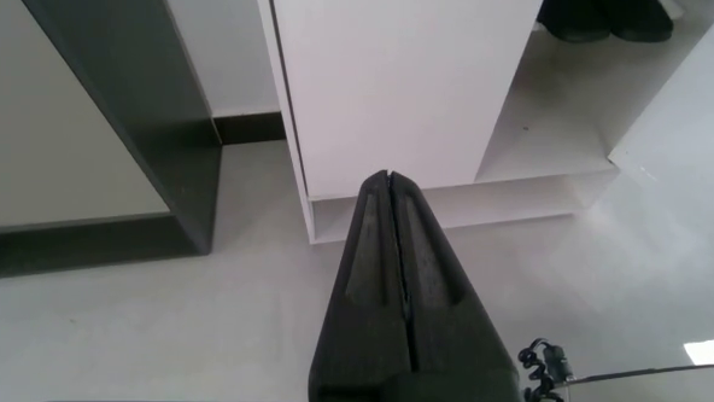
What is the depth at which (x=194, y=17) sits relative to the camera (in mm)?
610

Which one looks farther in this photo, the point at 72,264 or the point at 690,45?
the point at 72,264

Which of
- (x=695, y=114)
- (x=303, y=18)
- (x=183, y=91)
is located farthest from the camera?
(x=183, y=91)

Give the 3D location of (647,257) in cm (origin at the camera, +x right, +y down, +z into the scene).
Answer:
(49.6, 9.7, 66.5)

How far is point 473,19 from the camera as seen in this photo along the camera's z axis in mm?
372

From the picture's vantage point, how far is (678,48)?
0.47 meters

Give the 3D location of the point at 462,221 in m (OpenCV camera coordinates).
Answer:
(0.183, 0.035, 0.680)

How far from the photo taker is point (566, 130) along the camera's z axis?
63.6 centimetres

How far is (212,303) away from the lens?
622 millimetres

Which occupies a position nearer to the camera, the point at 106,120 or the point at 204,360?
the point at 106,120

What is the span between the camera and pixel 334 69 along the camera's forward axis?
397mm

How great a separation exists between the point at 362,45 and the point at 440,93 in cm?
11.0

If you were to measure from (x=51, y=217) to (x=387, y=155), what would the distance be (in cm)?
46.2

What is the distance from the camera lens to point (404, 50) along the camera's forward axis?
0.39m

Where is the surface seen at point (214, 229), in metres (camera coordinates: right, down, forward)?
(-0.253, 0.051, 0.696)

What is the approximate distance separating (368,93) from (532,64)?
17.38 inches

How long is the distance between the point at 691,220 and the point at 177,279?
0.77 meters

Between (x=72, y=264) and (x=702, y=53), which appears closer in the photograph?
(x=702, y=53)

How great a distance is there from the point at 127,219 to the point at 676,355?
0.83 metres

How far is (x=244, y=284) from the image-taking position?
0.64 meters

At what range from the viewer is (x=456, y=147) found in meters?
0.52

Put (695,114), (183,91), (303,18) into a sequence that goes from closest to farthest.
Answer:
(303,18) < (695,114) < (183,91)

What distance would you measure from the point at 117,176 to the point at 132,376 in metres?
0.29
